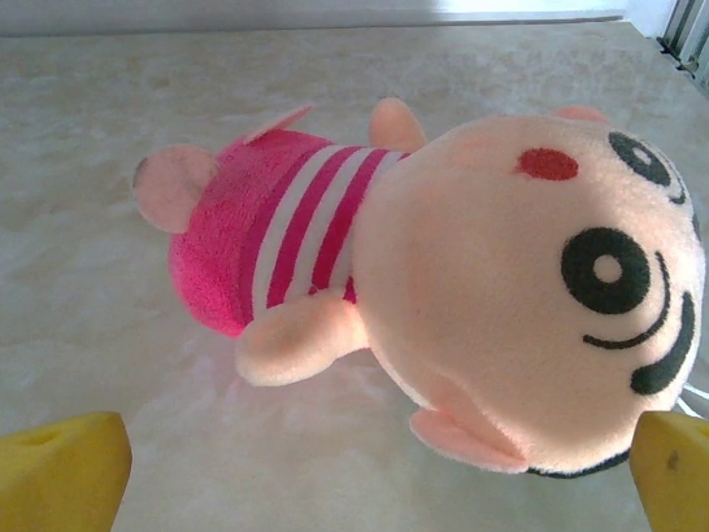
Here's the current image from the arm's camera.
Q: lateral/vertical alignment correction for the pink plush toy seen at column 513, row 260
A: 32 millimetres right, 15 millimetres up.
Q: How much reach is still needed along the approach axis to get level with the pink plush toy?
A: 41 millimetres.
